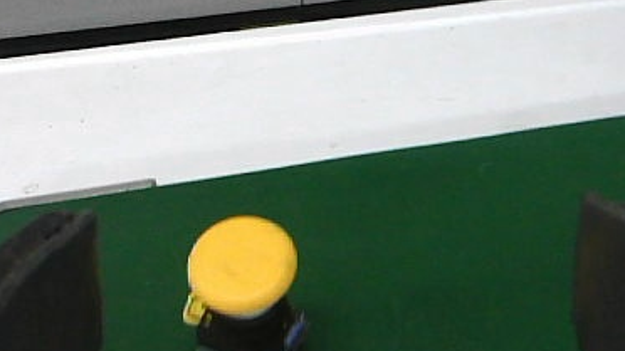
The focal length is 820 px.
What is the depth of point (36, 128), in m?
0.517
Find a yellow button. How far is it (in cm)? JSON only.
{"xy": [242, 259], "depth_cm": 28.1}
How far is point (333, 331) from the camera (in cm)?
35.2
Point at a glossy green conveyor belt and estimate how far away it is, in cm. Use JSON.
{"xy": [432, 288], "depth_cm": 36.6}
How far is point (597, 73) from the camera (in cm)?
55.0
